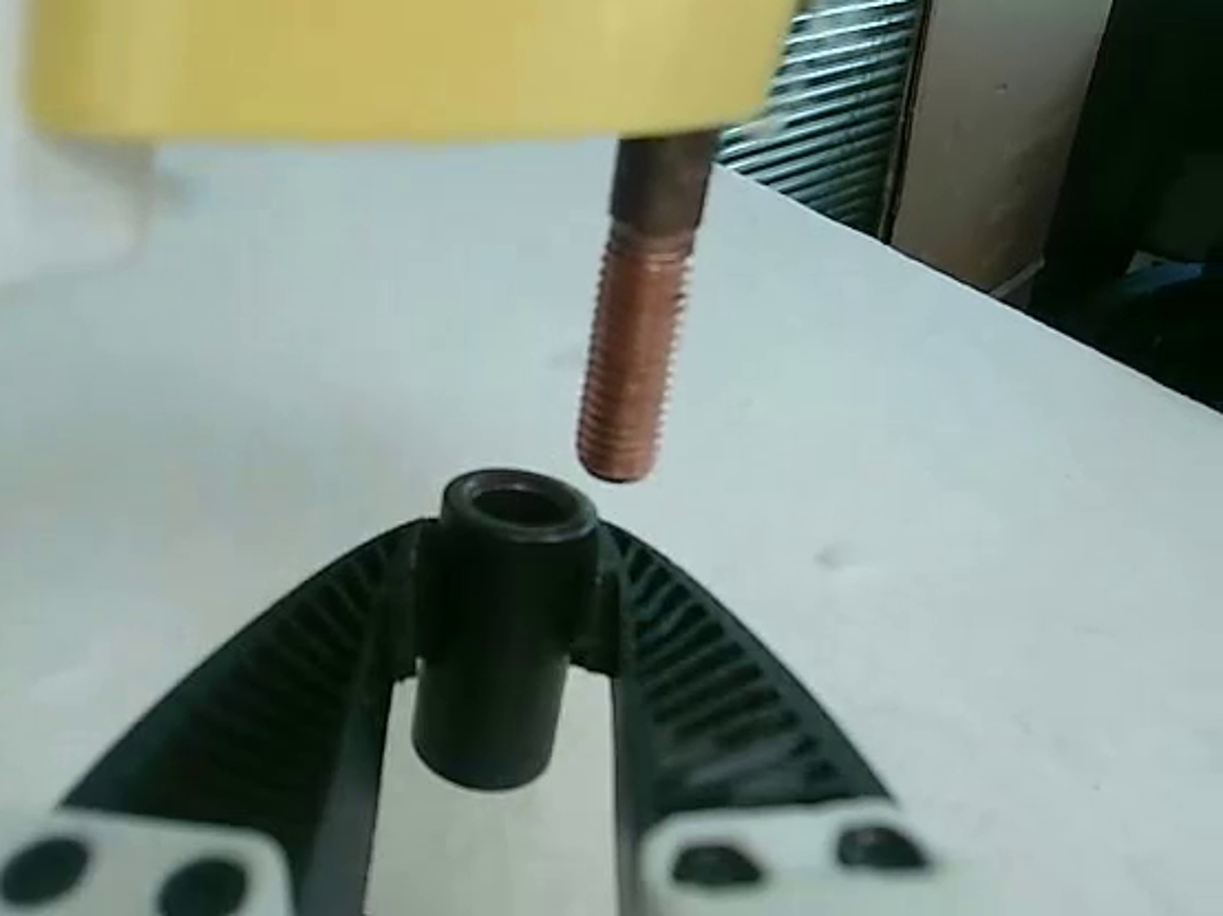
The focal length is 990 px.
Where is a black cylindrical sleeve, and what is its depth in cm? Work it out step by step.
Pixel: (506, 663)
Edges: (446, 779), (540, 476)
Size in the image = sqrt((540 - 446)^2 + (779 - 476)^2) = 317 px
True size ≈ 4.2 cm
Distance from the camera = focal length * true size / size in the image = 990 * 4.2 / 317 = 13.1 cm
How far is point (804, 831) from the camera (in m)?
0.08
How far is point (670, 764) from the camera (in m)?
0.09
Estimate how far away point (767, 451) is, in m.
0.37
